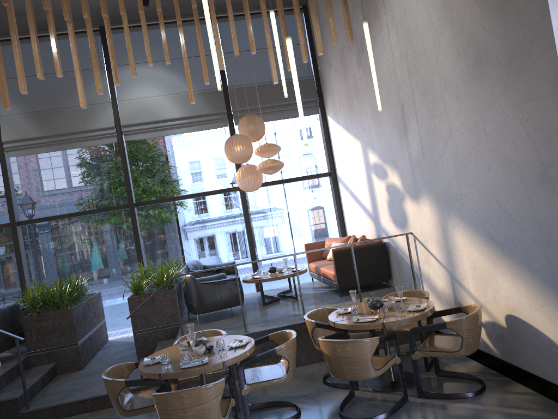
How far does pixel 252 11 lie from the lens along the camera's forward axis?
9381mm

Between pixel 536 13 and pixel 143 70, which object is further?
pixel 143 70

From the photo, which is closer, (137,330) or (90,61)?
(137,330)

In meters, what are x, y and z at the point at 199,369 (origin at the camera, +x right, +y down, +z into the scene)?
(-0.67, 1.34, 4.06)

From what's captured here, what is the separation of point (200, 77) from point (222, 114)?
2.68ft

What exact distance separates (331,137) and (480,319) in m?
5.60

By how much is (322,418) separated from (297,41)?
7.26 metres

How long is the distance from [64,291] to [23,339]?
1.52 metres

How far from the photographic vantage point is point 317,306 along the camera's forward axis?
6.86m

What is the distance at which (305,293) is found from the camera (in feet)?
26.6

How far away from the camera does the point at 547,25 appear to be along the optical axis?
344 centimetres

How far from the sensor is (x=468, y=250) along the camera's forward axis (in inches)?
197

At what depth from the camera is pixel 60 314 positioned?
695 cm

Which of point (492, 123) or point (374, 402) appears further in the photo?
point (374, 402)

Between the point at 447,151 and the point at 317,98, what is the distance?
4698 mm

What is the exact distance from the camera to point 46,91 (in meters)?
8.79

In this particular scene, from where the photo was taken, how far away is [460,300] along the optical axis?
17.6 feet

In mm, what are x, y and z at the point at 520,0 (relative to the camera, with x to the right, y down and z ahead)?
(1831, -1582, 3669)

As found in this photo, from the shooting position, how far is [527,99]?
3.77 meters

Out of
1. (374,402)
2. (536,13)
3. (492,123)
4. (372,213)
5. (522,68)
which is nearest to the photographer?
(536,13)

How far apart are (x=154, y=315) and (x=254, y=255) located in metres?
2.56

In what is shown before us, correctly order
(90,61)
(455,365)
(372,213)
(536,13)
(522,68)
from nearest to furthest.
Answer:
(536,13), (522,68), (455,365), (372,213), (90,61)

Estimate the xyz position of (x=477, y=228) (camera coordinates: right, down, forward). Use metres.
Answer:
(1.96, 0.19, 4.79)
